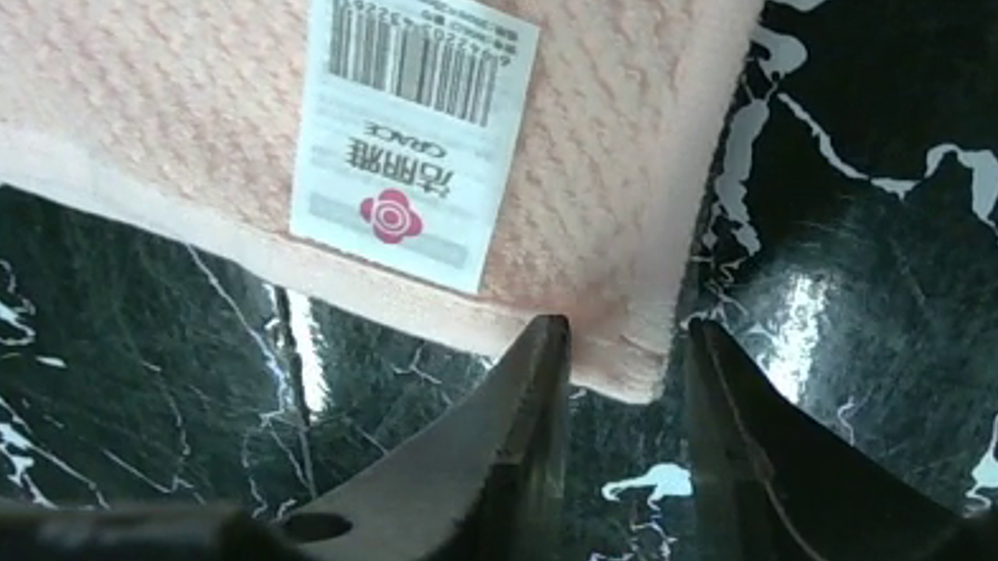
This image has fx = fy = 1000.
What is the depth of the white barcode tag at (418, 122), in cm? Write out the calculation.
Actual size ≈ 3.1 cm
Opposite edges: (303, 94), (515, 147)
Apparent size = √((515 - 303)² + (147 - 94)²) = 219 px
Distance = focal length · actual size / apparent size = 1000 · 3.1 / 219 = 14.2 cm
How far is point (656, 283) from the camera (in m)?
0.146
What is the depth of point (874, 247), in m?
0.141
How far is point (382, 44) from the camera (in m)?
0.130
